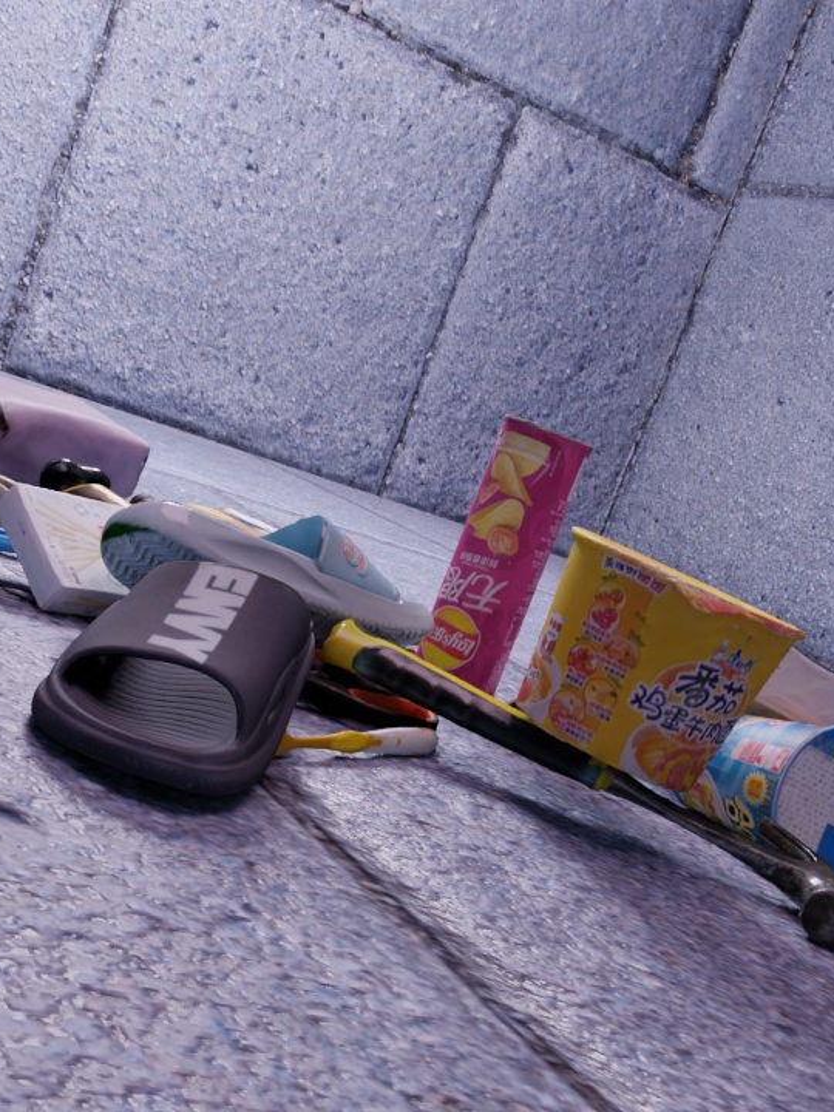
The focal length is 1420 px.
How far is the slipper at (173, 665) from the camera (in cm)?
69.1
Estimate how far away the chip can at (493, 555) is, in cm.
106.3
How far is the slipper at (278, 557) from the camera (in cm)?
90.9
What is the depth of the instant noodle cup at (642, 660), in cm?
80.2
